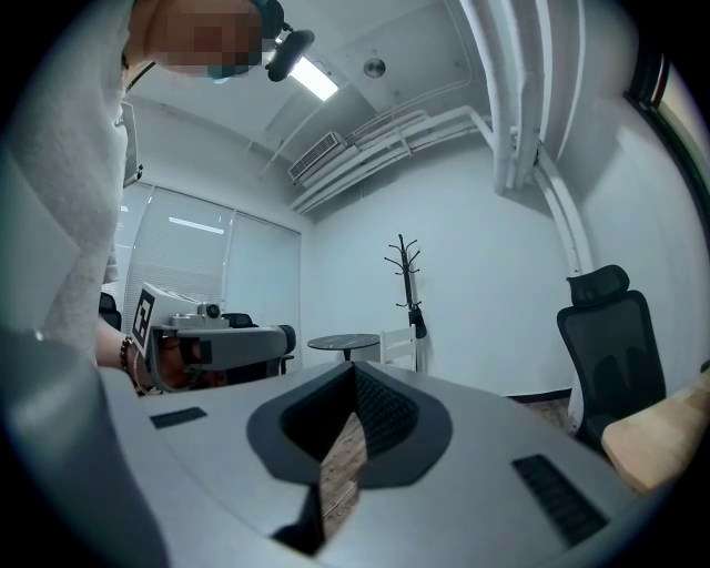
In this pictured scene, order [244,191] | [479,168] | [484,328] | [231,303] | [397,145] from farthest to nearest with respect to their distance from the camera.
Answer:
[244,191] > [231,303] > [397,145] > [479,168] > [484,328]

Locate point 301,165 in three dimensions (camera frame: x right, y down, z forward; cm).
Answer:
(-81.2, -166.5, 213.5)

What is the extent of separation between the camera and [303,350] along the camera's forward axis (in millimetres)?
2699

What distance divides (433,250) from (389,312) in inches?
32.98

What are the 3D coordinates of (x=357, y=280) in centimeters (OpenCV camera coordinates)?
(2.6, 3.3, 223.4)

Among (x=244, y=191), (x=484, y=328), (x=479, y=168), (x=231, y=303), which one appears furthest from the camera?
(x=244, y=191)

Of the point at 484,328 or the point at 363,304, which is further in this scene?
the point at 363,304

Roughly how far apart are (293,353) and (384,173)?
315.6 centimetres

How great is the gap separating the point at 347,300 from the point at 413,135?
7.393 ft

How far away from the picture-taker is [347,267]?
93.92 inches

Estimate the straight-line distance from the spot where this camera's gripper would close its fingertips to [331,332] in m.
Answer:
2.42

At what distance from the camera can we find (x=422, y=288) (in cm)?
167.1

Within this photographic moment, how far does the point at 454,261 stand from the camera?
150.6cm

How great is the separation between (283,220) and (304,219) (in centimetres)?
49.3

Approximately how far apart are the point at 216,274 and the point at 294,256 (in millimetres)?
1317

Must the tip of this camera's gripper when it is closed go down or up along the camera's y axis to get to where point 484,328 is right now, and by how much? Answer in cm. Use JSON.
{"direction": "down", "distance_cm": 40.5}

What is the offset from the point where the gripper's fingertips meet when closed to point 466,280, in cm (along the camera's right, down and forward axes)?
(105.6, -2.9, 129.9)

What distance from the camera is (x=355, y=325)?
2126 millimetres

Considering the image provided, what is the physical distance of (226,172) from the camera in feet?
6.32

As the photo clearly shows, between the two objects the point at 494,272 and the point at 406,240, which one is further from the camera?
the point at 406,240

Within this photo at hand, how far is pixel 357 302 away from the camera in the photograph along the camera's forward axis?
7.116ft

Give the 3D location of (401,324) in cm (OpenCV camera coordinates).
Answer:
(49.6, 51.5, 175.0)

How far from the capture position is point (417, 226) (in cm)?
181.5

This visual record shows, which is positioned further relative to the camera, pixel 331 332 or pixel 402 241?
pixel 331 332

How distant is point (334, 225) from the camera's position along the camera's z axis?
9.073ft

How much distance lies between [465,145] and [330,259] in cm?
250.4

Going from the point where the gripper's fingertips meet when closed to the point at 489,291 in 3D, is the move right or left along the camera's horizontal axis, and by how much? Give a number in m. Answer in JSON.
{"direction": "right", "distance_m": 1.213}
